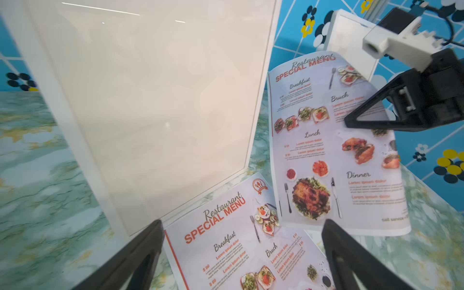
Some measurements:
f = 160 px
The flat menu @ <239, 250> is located 19.3 cm from the end effector's fingertips.
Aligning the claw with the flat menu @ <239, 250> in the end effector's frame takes 0.1 cm left and 17.3 cm down.
